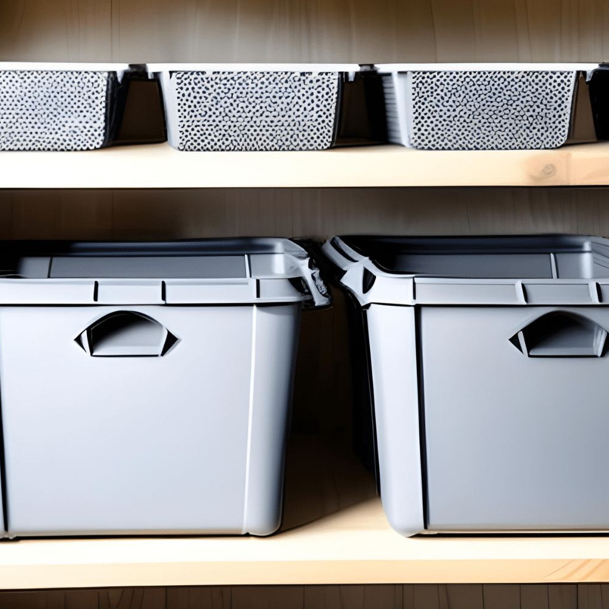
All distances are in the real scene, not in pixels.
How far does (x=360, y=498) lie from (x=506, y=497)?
211mm

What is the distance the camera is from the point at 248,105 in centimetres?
83

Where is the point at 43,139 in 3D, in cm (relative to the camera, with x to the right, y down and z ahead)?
(-29, -19, 81)

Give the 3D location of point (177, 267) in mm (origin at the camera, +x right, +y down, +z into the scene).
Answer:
(-193, -57, 1104)

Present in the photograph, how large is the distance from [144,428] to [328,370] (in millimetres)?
520

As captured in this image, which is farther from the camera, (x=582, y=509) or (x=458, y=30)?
(x=458, y=30)

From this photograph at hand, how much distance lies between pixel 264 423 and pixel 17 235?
0.64 m

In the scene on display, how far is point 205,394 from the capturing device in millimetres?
810

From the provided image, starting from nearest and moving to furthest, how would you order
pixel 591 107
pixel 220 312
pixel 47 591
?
pixel 220 312, pixel 591 107, pixel 47 591

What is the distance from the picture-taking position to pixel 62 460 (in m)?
0.81

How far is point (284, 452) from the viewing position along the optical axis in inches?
33.1

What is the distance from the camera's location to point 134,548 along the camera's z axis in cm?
83

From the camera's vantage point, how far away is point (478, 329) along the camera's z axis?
32.0 inches

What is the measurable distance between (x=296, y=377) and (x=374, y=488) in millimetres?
306

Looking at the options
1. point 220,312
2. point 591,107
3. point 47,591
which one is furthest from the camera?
point 47,591

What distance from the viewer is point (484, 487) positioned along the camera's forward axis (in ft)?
2.75

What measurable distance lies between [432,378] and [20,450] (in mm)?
466

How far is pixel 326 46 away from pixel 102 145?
0.52 metres

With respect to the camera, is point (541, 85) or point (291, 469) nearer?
point (541, 85)

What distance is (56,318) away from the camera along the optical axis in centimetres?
79

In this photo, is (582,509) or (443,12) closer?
(582,509)

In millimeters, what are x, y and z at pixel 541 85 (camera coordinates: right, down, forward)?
(276, -255, 854)

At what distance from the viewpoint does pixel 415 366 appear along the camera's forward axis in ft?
2.68
